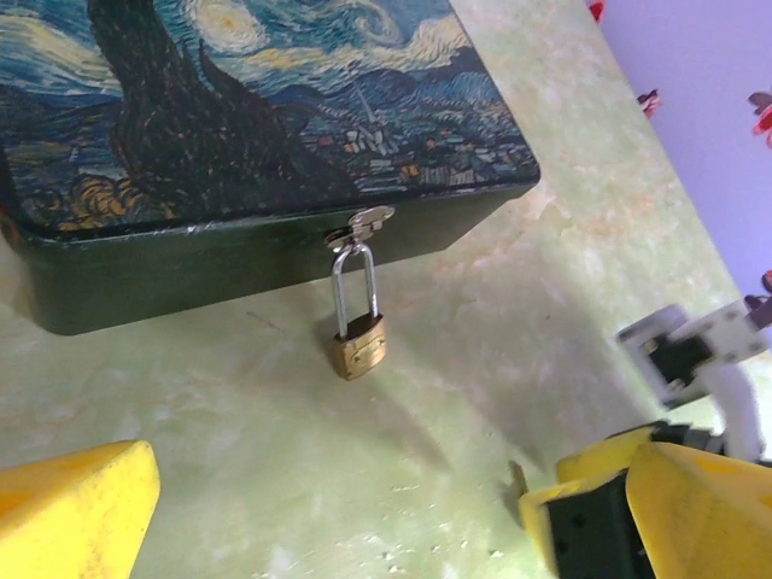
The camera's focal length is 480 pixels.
Is the dark painted box near (188,144) sitting left or right of the fingertips?
left
how far is the brass padlock near (360,338) off the gripper centerline, left or right in cm?
left: 1.6 centimeters
Forward distance along the gripper's axis, fingertips to the dark painted box near (188,144) in cm?
around 9.4 centimeters
What is the projected distance from the fingertips to the brass padlock near (360,338) along the approach direction in cm?
around 12.4 centimeters
